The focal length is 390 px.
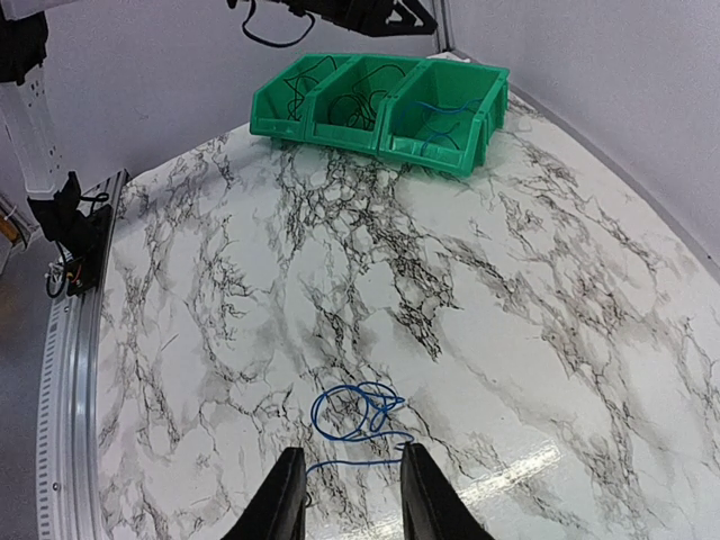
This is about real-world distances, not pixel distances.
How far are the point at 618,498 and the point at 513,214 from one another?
30.8cm

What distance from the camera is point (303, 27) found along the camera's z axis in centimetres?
63.2

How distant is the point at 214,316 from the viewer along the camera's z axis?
0.41 metres

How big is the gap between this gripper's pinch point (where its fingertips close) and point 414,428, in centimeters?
22.6

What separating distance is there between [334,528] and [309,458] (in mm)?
64

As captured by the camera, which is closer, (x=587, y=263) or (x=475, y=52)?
(x=587, y=263)

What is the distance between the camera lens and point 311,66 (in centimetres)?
62.3

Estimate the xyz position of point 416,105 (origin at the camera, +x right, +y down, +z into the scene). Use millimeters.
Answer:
(91, -223, 498)

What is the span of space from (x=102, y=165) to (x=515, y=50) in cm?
82.5

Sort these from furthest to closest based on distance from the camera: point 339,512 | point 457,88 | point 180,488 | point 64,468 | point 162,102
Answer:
point 162,102, point 457,88, point 64,468, point 180,488, point 339,512

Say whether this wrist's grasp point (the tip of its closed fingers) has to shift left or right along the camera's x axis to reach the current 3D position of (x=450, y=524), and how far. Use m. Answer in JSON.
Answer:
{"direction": "right", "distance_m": 0.017}

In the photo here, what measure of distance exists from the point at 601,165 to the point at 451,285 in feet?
0.90

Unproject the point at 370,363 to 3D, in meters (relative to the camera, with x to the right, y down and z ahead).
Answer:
(0.018, 0.087, 0.342)

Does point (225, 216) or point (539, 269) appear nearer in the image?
point (539, 269)

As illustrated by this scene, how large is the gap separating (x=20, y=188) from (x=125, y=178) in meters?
0.27

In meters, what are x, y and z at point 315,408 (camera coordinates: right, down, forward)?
(-0.031, 0.125, 0.326)

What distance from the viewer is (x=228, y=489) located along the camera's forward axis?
0.29 meters

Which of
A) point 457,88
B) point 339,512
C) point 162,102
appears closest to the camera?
point 339,512

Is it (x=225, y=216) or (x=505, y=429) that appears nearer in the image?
(x=505, y=429)

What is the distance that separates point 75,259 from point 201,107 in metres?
0.37

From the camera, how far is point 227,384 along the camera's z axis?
1.183 feet

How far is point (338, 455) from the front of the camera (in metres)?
0.30

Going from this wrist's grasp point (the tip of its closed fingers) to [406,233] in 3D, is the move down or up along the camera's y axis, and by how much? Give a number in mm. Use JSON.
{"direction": "up", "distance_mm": 89}

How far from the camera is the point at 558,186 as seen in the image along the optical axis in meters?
0.41

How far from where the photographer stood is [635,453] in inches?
9.11

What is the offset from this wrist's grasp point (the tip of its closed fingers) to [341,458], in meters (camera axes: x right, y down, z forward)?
(-0.009, 0.107, 0.201)

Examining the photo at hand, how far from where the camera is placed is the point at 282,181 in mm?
530
